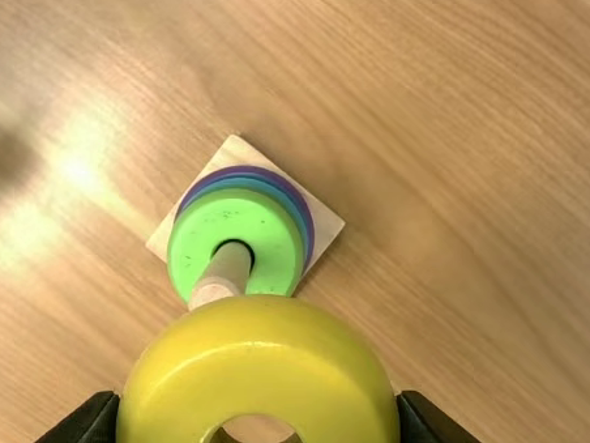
Could you work out the distance between point column 191, row 248 and point column 426, row 229 in centimetres? Answer in JSON. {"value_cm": 16.9}
Could you work out the distance between point column 21, row 170 and point column 512, row 157 in centimetres? Answer in JSON. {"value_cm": 30.0}
Could you work out the distance between point column 39, row 52 and point column 499, row 424 in centimetres? Answer in JSON. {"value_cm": 37.1}
